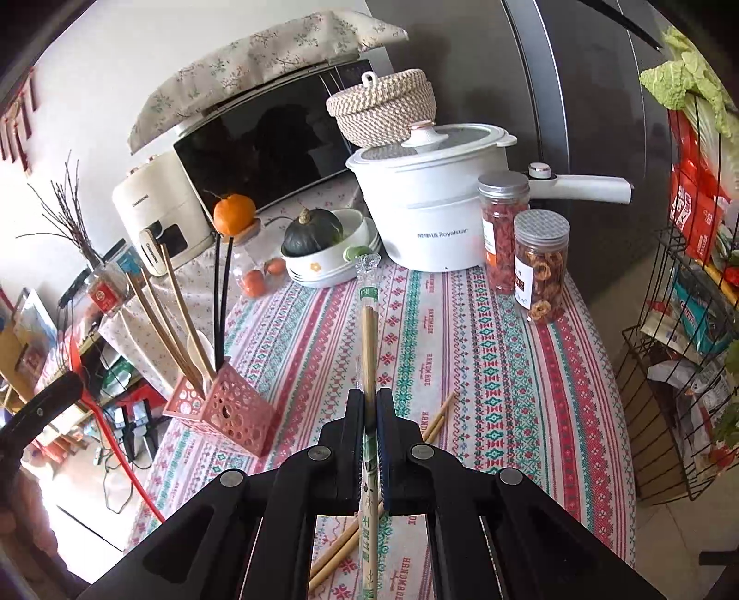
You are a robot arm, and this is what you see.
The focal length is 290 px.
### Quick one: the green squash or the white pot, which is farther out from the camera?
the green squash

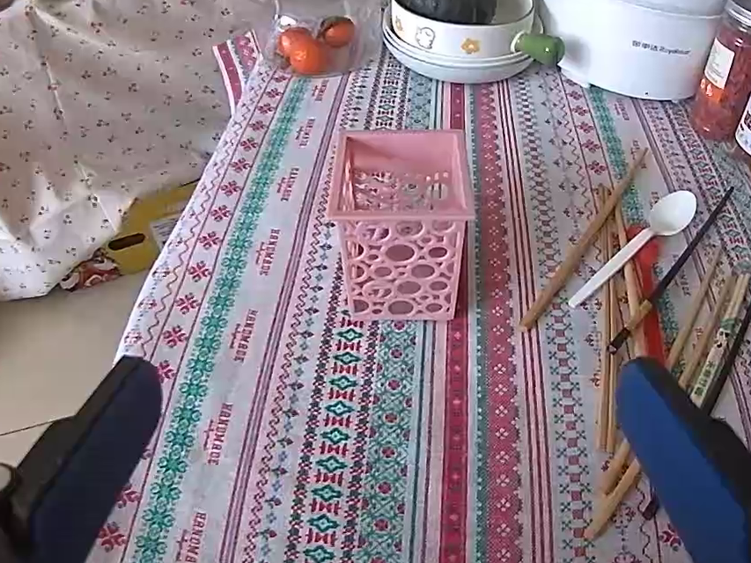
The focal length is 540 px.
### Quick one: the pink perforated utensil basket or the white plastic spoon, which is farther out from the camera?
the white plastic spoon

